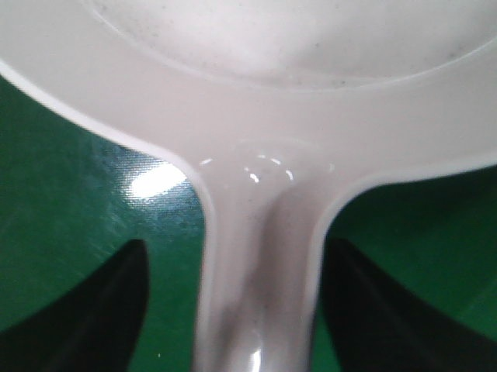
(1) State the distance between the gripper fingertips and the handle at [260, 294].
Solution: 0.9 inches.
